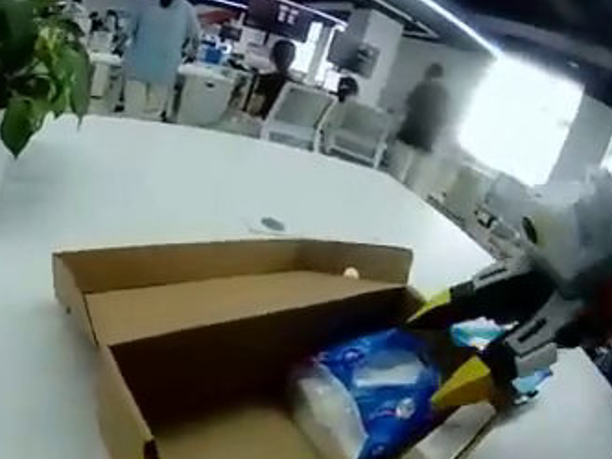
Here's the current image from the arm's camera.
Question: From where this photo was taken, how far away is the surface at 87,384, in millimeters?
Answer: 238 mm

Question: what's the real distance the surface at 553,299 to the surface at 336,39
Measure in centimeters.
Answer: 354.7 cm

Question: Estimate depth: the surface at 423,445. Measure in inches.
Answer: 8.9 in

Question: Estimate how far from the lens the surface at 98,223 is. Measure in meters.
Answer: 0.437 m

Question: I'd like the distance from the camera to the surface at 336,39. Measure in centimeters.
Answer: 329.6 cm

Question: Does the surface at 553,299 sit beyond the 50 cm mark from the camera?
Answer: no

